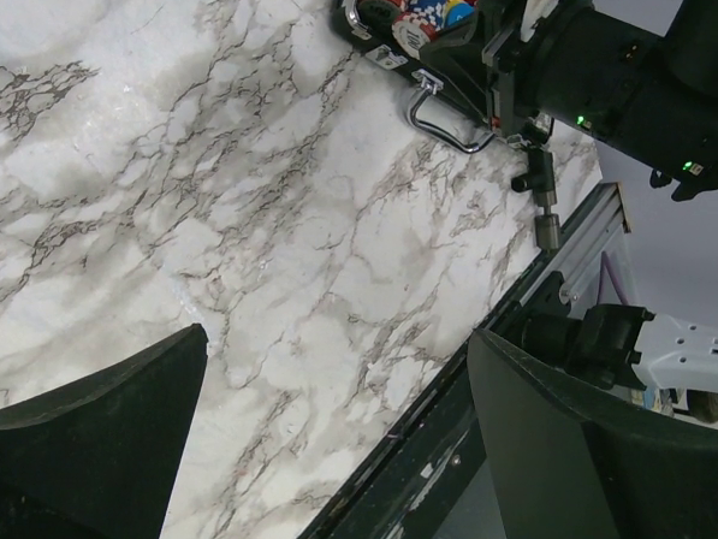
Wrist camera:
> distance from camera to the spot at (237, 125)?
Roughly 13.4 inches.
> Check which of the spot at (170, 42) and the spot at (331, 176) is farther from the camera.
The spot at (331, 176).
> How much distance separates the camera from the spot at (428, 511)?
Roughly 19.8 inches.
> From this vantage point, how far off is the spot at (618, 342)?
Roughly 18.7 inches.
